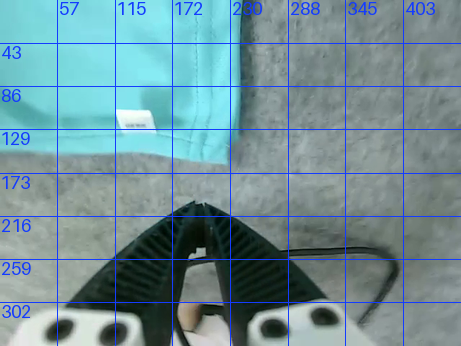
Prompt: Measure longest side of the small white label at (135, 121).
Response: End to end, the small white label at (135, 121) spans about 0.017 m.

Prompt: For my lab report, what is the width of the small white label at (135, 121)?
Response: A gripper closing on the small white label at (135, 121) needs an opening of about 0.011 m.

